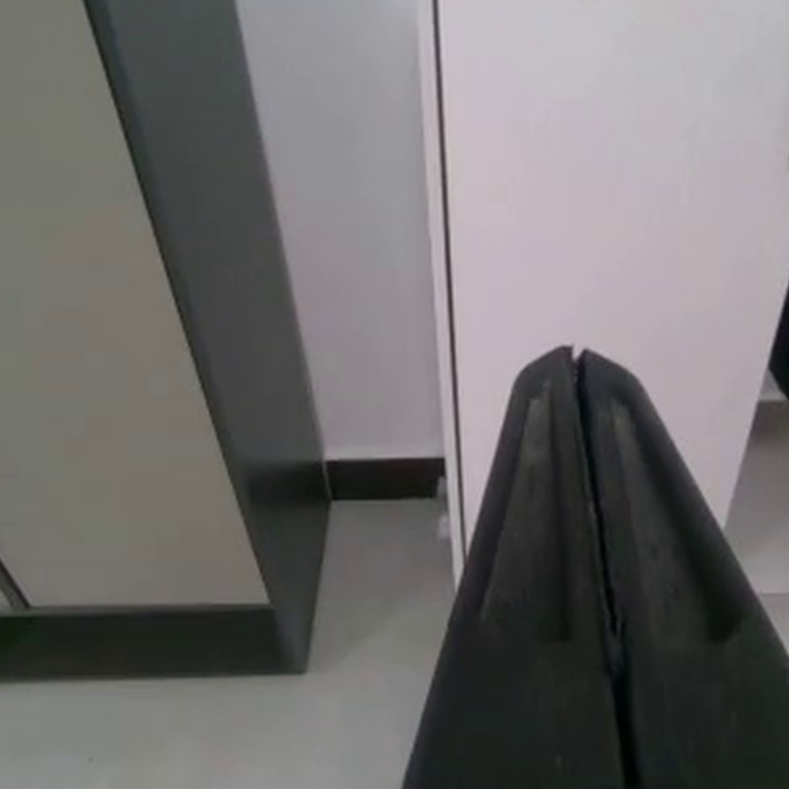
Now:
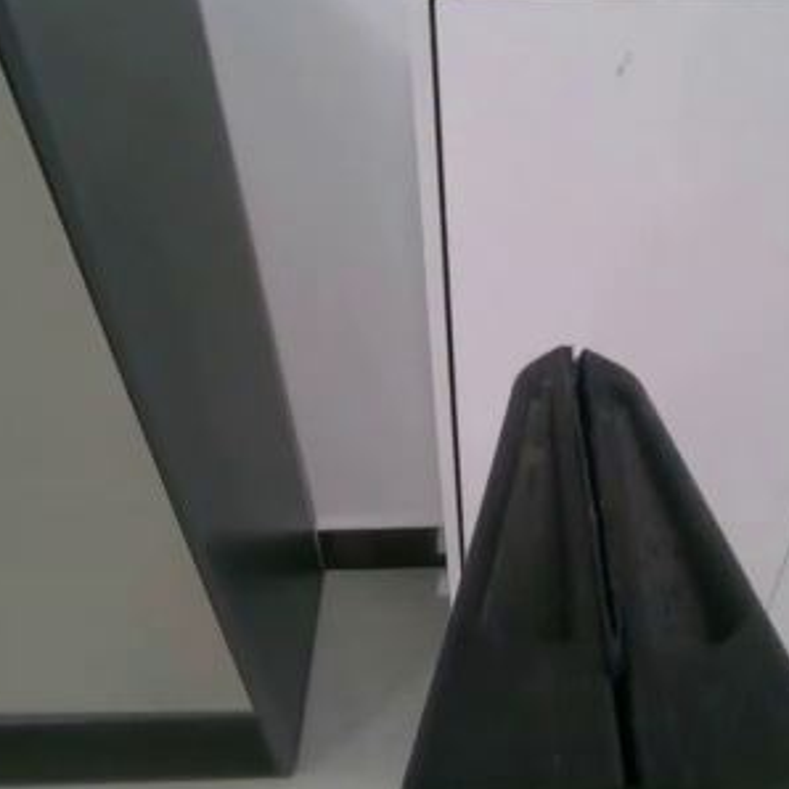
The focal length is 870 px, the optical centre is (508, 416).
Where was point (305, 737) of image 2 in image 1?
[315, 642]
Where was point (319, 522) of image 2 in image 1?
[327, 453]
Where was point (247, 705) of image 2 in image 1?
[265, 600]
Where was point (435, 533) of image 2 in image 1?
[436, 471]
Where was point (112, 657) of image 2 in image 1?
[144, 548]
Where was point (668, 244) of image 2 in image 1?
[630, 147]
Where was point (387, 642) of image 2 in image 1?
[390, 562]
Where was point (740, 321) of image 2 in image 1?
[694, 219]
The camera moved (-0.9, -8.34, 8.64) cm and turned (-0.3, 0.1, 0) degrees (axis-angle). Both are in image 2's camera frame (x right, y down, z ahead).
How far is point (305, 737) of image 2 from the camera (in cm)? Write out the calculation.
In image 1: (315, 642)
Lens distortion: small
Corrected for the turn = (315, 642) rotated by (0.3, -0.1, 0) degrees = (314, 637)
Shift in y = 637 - 737 = -100 px
Pixels from centre = 637 - 416 = 221 px
Depth = (focal length * move down - pixels from centre * move ahead) / shift = (870 * (-8.34) - 221 * 8.64) / (-100) = (-7255.8 - 1909.44) / (-100) = -9165.24 / (-100) = 91.7 cm
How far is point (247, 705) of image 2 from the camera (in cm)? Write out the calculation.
In image 1: (265, 600)
Lens distortion: small
Corrected for the turn = (265, 600) rotated by (0.3, -0.1, 0) degrees = (264, 595)
Shift in y = 595 - 705 = -110 px
Pixels from centre = 595 - 416 = 179 px
Depth = (focal length * move down - pixels from centre * move ahead) / shift = (870 * (-8.34) - 179 * 8.64) / (-110) = (-7255.8 - 1546.56) / (-110) = -8802.36 / (-110) = 80.0 cm
